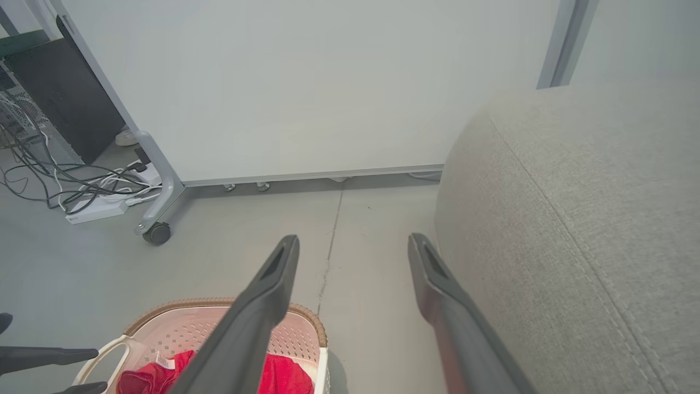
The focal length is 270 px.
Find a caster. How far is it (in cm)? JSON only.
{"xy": [156, 236], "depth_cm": 71.2}
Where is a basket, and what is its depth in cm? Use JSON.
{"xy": [171, 330], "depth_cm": 40.4}
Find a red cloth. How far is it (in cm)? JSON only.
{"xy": [285, 379], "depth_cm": 38.0}
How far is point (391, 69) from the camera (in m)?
0.563
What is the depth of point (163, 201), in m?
0.743
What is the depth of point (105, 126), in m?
1.345
